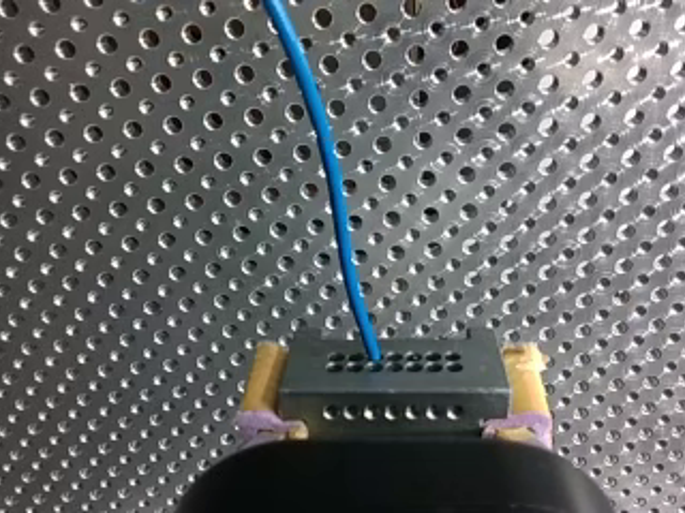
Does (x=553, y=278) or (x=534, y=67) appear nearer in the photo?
(x=534, y=67)

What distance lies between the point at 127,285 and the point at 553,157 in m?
0.236

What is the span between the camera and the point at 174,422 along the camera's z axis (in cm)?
40.6

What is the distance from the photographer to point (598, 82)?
29.6 cm

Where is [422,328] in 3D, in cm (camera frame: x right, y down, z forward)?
(4.6, 4.1, 36.5)

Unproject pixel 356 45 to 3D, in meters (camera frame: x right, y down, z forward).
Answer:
(0.007, -0.096, 0.297)

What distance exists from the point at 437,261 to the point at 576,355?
0.341 feet

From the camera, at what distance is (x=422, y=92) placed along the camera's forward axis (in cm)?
31.0

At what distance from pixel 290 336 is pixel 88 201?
0.127 meters

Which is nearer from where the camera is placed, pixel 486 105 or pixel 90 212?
pixel 486 105

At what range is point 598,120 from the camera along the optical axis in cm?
30.4

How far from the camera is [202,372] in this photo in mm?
387

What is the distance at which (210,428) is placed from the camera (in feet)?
1.349

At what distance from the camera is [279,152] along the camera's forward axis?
32.3cm

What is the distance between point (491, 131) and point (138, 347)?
23.3 cm

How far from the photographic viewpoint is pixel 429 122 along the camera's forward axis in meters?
0.310

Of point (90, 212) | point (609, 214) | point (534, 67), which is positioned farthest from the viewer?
point (90, 212)

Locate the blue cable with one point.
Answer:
(332, 182)

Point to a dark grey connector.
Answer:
(392, 379)
